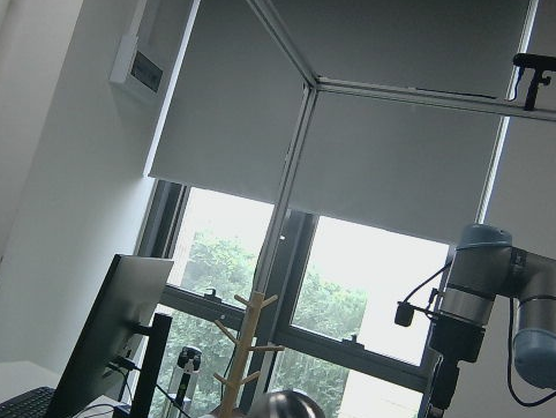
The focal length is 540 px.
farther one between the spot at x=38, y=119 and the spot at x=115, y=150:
The spot at x=115, y=150.
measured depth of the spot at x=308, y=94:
5.0 feet.
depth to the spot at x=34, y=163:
7.3 feet.
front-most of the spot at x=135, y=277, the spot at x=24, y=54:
The spot at x=135, y=277.
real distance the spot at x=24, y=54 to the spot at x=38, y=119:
1.1 feet.
